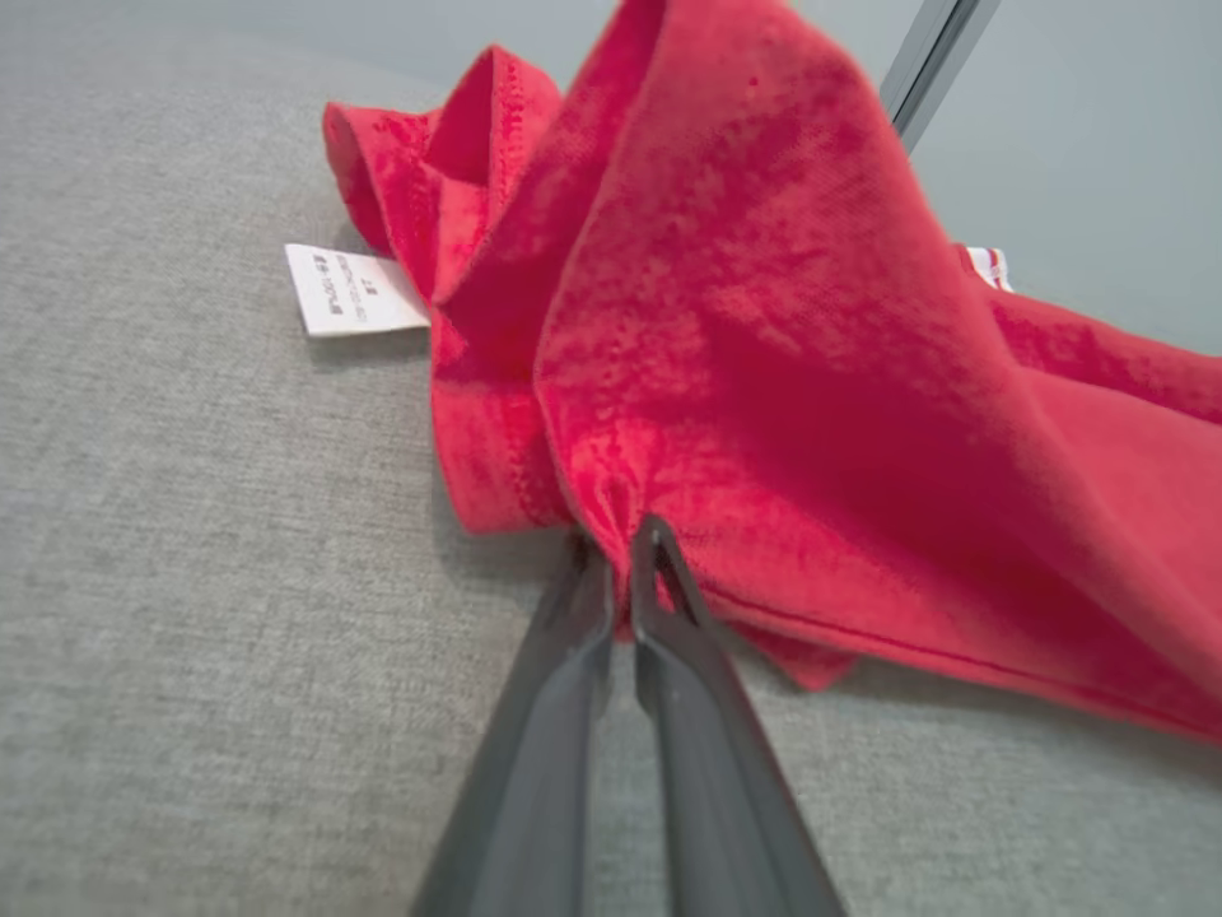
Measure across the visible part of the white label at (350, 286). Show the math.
Real span ~ 2.6 cm
Endpoints: (295, 292), (409, 281)
Apparent span = sqrt((409 - 295)**2 + (292 - 281)**2) = 115 px
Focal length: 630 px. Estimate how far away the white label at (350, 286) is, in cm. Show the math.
Depth = focal length * real span / apparent span = 630 * 2.6 / 115 = 14.2 cm
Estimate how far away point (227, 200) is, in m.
0.174
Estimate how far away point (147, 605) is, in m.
0.098
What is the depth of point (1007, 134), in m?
0.601
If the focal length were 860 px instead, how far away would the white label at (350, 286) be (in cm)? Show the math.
Depth = focal length * real span / apparent span = 860 * 2.6 / 115 = 19.4 cm
